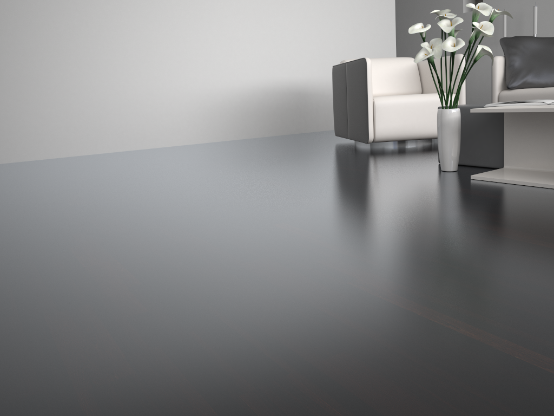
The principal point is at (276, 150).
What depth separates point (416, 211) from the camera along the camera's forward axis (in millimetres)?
1616

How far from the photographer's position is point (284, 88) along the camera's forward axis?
5200 millimetres

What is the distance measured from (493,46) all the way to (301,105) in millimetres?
3063

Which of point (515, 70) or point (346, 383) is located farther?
point (515, 70)

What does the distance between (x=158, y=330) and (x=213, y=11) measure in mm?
4196

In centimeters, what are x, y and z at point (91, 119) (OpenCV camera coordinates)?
(-160, -27, 411)

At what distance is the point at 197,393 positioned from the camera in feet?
2.19

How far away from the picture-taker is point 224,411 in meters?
0.63

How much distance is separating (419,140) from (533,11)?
3.30 m

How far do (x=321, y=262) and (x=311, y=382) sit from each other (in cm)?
49

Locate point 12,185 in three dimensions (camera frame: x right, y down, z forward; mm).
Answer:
(-1462, 192, 2629)

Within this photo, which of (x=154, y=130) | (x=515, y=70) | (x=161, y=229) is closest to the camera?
(x=161, y=229)

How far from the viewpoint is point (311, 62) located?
212 inches

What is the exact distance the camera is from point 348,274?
1.08 metres

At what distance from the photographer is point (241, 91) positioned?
4.90m

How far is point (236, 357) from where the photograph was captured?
2.48 ft

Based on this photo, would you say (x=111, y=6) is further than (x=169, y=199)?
Yes

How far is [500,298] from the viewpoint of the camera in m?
0.92

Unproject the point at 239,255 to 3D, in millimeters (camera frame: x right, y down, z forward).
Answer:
(-98, 275, 1247)

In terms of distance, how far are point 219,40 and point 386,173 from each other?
285cm

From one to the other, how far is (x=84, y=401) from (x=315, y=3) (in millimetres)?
5153

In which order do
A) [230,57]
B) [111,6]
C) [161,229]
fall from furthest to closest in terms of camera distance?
[230,57] → [111,6] → [161,229]

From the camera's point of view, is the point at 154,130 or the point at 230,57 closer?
the point at 154,130
